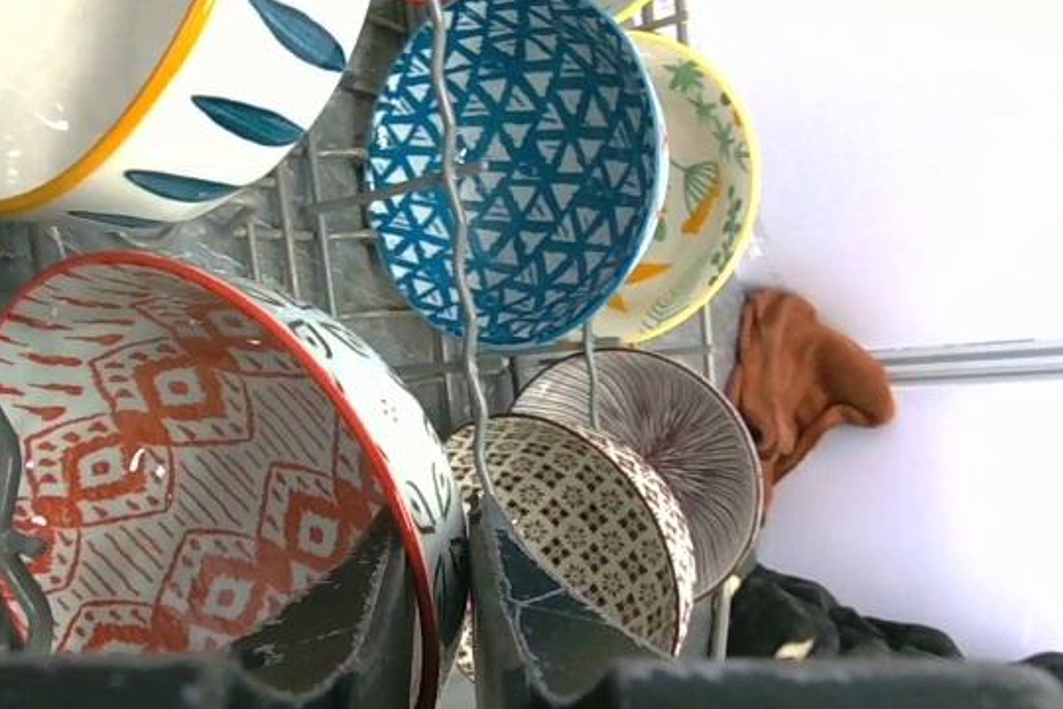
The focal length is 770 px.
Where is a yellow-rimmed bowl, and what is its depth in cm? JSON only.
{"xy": [701, 235], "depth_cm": 31.3}
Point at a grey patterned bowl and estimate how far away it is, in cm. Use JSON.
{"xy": [593, 511], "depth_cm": 24.6}
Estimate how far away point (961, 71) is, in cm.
52.5
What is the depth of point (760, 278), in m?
0.769
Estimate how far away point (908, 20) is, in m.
0.501
